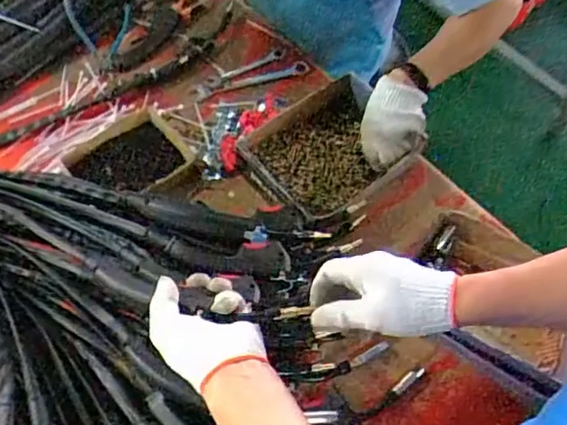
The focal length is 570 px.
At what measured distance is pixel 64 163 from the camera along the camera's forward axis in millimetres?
910

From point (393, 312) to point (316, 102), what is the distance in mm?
508

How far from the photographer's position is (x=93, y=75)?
1008 millimetres

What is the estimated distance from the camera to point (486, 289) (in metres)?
0.53

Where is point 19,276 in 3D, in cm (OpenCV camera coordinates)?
(-36.3, 8.8, 79.2)

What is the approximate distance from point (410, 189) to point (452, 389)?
0.32 metres

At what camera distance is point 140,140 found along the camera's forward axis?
953 mm

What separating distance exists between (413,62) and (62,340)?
2.103 ft

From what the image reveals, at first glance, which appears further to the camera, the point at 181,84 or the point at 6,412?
the point at 181,84

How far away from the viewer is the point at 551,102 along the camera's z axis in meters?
1.01

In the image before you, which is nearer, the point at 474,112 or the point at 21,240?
the point at 21,240

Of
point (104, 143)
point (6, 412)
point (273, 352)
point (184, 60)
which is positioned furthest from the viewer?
point (184, 60)

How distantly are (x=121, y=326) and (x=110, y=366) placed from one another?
0.06 m

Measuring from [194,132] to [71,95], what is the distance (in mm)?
240

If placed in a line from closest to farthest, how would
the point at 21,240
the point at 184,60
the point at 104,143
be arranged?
the point at 21,240, the point at 104,143, the point at 184,60

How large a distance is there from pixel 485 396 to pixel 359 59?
2.338 ft

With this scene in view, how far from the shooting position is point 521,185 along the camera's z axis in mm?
1083

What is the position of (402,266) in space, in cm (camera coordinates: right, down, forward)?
(11.7, 5.4, 56.5)

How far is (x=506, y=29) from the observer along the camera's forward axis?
3.070ft

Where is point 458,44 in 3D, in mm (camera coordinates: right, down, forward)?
(279, -268, 917)

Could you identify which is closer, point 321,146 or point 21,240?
point 21,240

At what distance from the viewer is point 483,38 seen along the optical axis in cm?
93.5

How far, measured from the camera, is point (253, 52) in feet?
3.56
